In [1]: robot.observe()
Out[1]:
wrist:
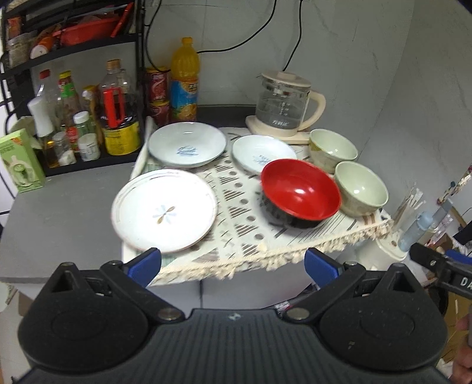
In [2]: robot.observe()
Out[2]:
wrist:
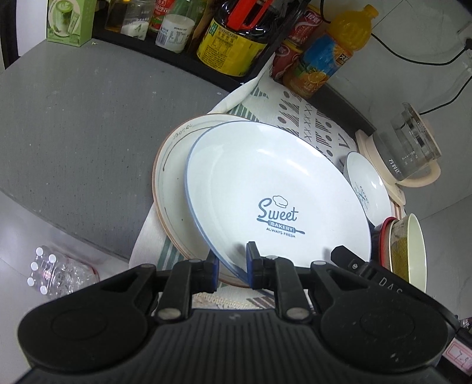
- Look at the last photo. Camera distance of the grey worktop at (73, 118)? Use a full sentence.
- Judging by eye, the grey worktop at (73, 118) is 196 mm from the camera.
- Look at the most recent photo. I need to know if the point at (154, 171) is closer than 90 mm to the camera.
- Nope
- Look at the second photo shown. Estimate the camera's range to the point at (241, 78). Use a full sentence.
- The distance between the lens and the point at (241, 78) is 320 mm.
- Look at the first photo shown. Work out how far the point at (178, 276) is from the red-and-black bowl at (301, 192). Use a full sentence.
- The straight-line distance between the point at (178, 276) and the red-and-black bowl at (301, 192) is 304 mm.
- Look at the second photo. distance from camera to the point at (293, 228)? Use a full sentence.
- The distance between the camera and the point at (293, 228) comes out to 201 mm.
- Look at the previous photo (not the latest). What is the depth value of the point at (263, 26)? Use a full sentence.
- From the lens, the point at (263, 26) is about 502 mm away.
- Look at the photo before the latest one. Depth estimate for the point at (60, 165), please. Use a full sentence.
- Along the camera's viewing axis, the point at (60, 165) is 436 mm out.
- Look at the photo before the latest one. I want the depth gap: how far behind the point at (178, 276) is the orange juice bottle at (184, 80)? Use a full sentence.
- The front-to-back separation from the point at (178, 276) back to the orange juice bottle at (184, 80) is 169 mm.
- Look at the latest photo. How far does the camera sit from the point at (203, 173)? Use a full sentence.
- Seen from the camera, the point at (203, 173) lies at a depth of 186 mm.
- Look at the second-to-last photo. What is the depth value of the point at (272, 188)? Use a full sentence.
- The point at (272, 188) has a depth from the camera of 441 mm.
